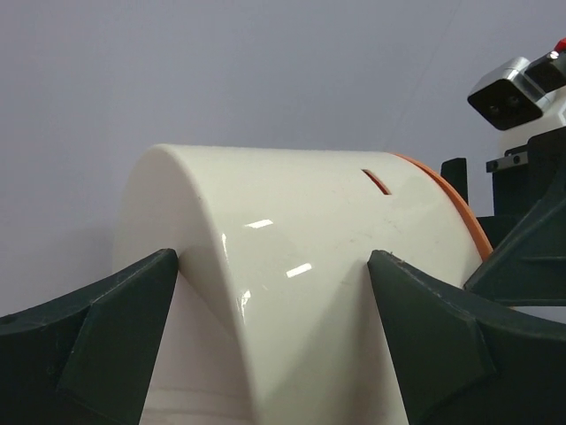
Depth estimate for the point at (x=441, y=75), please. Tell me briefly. The range from the camera to the point at (x=441, y=75) is 58.6 cm.
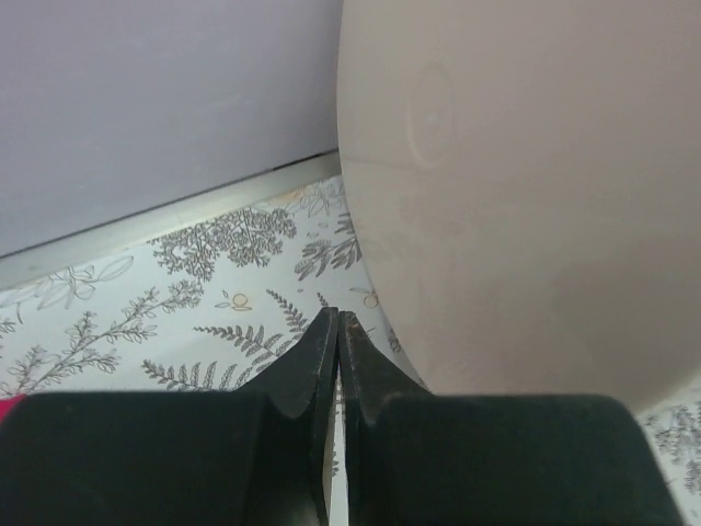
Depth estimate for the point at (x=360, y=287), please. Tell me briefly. The range from the camera to the point at (x=360, y=287) is 25.2 cm.
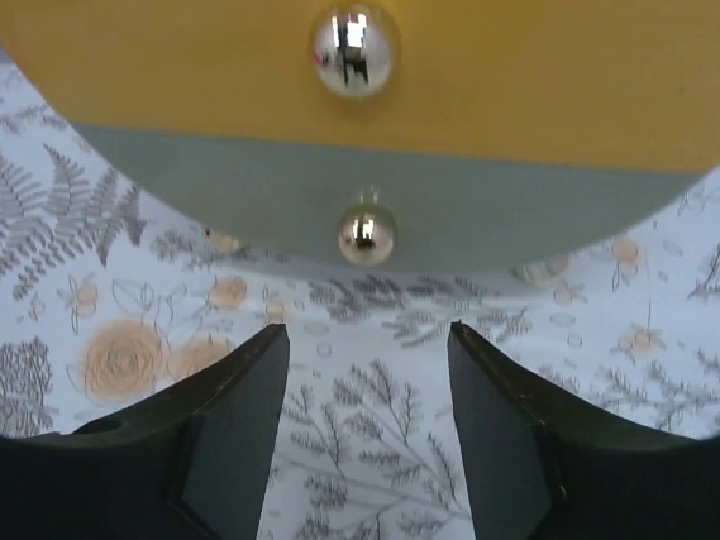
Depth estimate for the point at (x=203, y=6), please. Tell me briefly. The range from the camera to the point at (x=203, y=6) is 13.0 cm.
